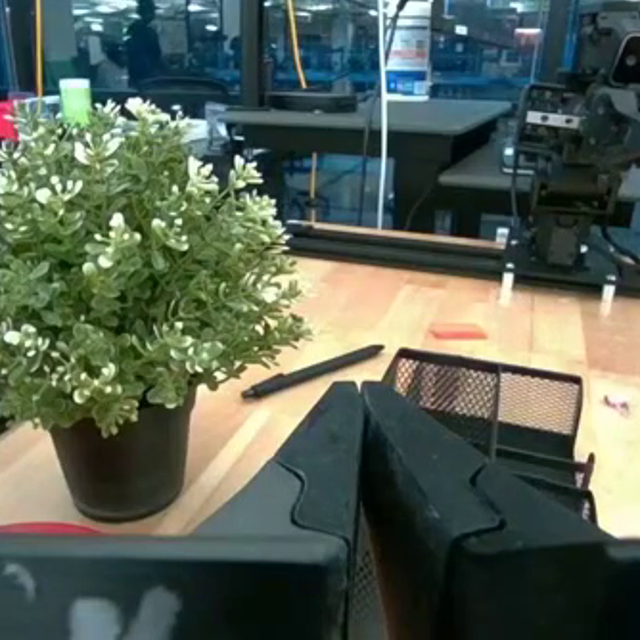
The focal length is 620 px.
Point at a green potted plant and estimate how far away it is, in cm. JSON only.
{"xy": [100, 267], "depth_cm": 23.5}
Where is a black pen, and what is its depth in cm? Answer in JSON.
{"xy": [278, 382], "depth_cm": 48.6}
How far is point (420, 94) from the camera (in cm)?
158.7
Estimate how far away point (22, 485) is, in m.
0.369
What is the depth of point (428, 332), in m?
0.596
